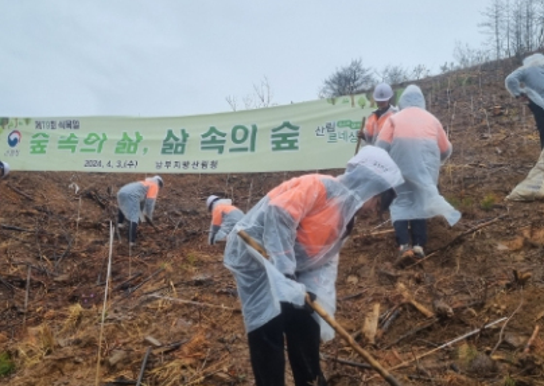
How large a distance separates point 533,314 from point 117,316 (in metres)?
3.19

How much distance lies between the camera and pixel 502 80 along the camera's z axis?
1172 centimetres

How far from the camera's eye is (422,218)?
16.2ft

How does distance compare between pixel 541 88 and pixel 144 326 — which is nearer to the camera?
pixel 144 326

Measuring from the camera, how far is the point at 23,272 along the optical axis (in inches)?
280

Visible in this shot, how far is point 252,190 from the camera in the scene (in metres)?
10.4

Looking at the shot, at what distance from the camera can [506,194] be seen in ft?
20.8

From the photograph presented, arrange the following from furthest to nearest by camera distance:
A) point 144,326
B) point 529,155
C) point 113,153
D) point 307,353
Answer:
point 113,153
point 529,155
point 144,326
point 307,353

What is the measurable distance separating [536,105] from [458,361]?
145 inches

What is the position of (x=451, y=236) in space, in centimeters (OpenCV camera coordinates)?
(161, 39, 529)

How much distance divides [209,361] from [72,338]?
54.4 inches

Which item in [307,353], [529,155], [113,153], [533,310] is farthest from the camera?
[113,153]

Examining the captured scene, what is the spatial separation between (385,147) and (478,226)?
3.50ft

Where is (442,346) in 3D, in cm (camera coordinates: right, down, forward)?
(102, 92, 355)

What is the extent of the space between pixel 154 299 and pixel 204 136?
15.2 feet

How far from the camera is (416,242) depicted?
5040mm

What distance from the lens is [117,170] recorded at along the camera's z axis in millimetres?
9769

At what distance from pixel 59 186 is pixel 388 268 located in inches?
293

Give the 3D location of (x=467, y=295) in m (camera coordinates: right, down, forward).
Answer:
(1.40, 0.73, 4.24)

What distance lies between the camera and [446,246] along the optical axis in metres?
5.12

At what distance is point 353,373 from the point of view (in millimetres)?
3451

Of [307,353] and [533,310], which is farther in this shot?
[533,310]
